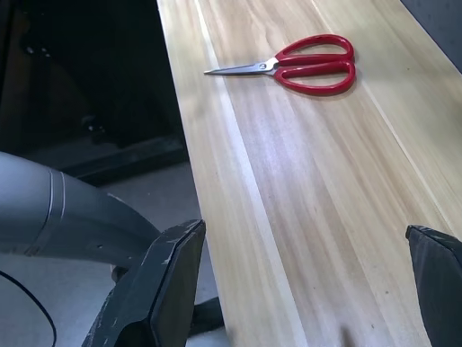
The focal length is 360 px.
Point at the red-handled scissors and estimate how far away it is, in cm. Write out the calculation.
Position in the image: (288, 65)
Opposite edges: (205, 73), (352, 62)
Span in pixels = √((352 − 205)² + (73 − 62)²) = 147 px
Actual span ≈ 16.3 cm
Distance from the camera = focal length × actual span ÷ span in pixels = 360 × 16.3 ÷ 147 = 39.9 cm
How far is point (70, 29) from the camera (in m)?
0.826
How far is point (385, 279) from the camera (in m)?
0.273
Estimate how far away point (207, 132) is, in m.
0.359
